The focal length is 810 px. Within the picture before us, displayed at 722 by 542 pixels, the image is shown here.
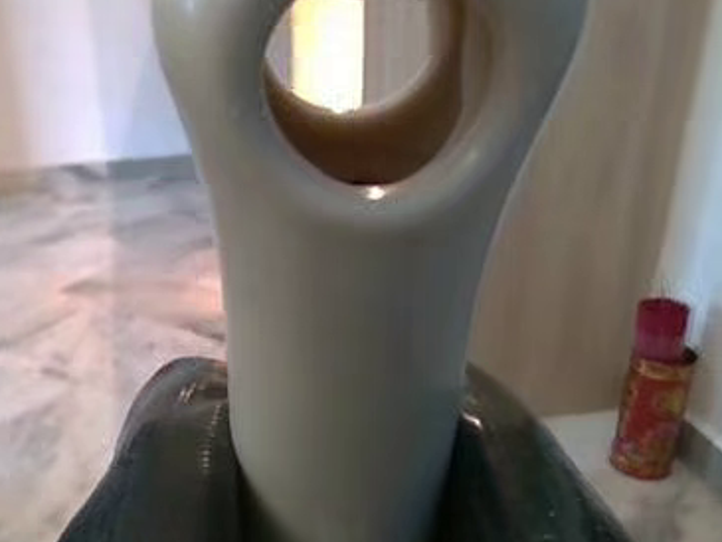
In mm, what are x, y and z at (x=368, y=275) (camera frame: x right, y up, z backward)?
(1, 0, -60)

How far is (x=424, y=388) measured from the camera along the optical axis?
0.065 metres

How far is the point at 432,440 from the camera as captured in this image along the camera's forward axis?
6.8cm

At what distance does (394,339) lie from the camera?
0.204 ft

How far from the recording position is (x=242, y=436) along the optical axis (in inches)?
2.73

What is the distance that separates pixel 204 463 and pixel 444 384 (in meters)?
0.021

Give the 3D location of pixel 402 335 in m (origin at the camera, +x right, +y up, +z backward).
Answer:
(0.003, -0.005, -0.062)

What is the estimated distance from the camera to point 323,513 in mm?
70

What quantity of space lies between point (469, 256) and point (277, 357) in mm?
17

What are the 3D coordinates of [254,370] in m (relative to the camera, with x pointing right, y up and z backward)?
(-0.009, -0.008, -0.067)

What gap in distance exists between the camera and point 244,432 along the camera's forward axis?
0.226 ft

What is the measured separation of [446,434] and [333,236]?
0.070 feet

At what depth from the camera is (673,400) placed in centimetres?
129.5

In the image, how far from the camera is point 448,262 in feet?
0.209

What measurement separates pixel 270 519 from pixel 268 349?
17 millimetres

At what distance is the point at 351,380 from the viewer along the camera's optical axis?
0.063 meters
